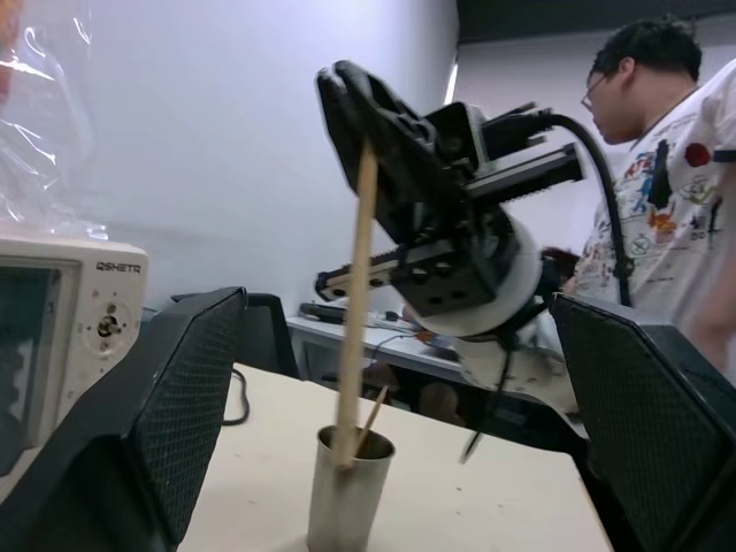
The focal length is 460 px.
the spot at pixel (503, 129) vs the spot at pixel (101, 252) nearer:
The spot at pixel (503, 129)
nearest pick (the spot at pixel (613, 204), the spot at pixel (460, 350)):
The spot at pixel (613, 204)
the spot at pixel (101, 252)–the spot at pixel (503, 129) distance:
25.8 centimeters
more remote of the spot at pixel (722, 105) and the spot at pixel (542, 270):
The spot at pixel (722, 105)
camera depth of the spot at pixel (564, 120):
20.3 centimeters
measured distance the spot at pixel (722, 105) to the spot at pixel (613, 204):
88.4 centimeters
